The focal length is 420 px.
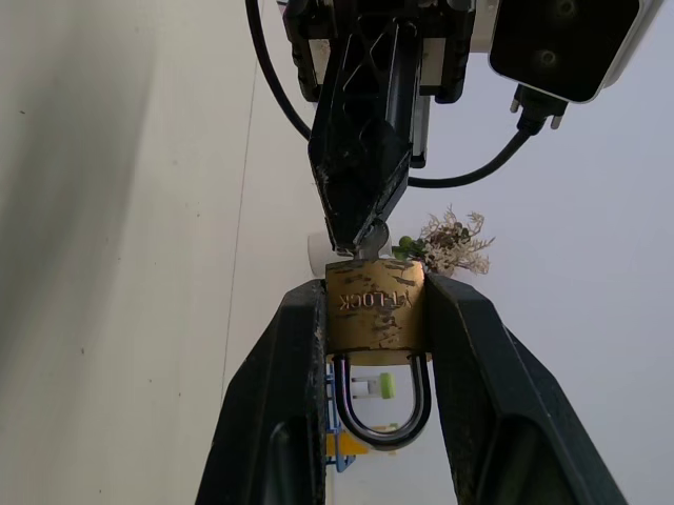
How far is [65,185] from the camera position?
205mm

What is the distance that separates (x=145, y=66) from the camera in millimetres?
288

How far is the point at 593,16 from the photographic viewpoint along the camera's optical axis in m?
0.135

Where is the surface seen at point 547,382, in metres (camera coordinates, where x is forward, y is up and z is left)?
(0.064, -0.021, -0.034)

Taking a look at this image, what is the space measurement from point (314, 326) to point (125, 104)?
9.74 inches

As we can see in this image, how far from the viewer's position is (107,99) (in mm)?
244

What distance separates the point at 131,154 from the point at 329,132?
0.636ft

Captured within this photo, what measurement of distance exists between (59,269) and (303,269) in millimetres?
488

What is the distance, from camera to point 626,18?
5.21 inches

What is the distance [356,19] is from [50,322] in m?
0.181

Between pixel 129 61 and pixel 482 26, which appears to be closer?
pixel 482 26

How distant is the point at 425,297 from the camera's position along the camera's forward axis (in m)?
0.098

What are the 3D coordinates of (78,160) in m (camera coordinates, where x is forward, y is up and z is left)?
(0.215, 0.047, 0.133)

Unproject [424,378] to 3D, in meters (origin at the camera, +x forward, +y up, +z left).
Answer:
(0.090, -0.028, -0.021)

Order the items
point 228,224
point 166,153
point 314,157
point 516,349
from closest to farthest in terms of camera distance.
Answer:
point 516,349 < point 314,157 < point 166,153 < point 228,224

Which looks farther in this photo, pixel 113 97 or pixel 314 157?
pixel 113 97

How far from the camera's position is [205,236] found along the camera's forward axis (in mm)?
345

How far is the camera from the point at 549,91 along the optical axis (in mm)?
155

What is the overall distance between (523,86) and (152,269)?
23.0 cm

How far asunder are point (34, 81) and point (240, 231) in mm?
240

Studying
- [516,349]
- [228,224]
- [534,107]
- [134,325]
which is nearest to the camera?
[516,349]

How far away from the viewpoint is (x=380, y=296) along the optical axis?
9.4 centimetres

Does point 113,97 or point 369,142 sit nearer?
point 369,142
